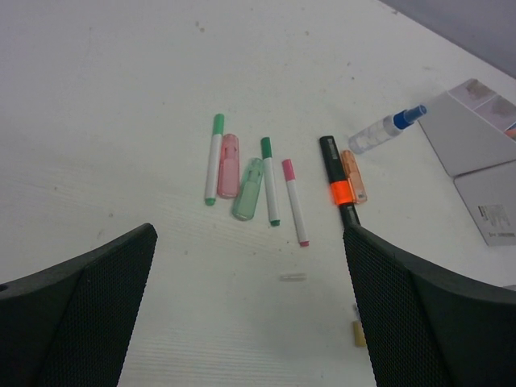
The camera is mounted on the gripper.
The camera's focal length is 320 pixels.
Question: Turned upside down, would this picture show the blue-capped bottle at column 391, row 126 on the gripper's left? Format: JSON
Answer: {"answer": "yes"}

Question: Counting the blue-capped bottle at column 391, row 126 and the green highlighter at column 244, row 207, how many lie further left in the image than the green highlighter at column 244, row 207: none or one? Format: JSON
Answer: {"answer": "none"}

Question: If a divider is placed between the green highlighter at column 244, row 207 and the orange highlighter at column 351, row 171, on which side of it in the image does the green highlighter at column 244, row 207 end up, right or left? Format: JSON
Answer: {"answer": "left"}

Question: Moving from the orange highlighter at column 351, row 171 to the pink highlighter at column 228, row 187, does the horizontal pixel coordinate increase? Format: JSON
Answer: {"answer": "no"}

